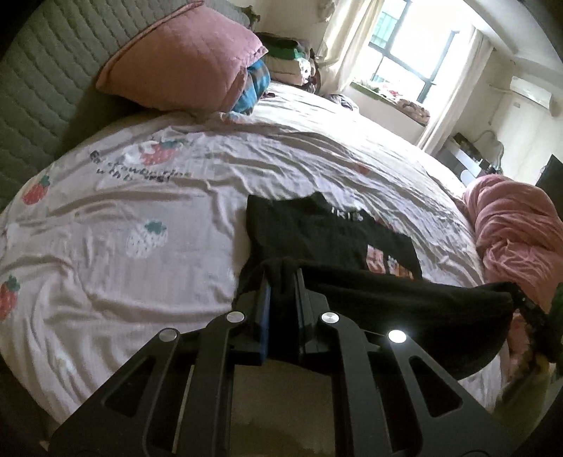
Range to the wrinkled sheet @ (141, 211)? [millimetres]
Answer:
Approx. 303 millimetres
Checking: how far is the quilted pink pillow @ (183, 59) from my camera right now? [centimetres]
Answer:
Approx. 43.5 centimetres
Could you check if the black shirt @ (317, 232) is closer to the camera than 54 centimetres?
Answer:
Yes
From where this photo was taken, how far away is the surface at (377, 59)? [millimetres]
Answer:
Approx. 2341 millimetres
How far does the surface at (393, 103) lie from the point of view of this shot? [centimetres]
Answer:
Approx. 226.4 centimetres
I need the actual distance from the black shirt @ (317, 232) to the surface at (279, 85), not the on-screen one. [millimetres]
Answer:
Approx. 1385 millimetres
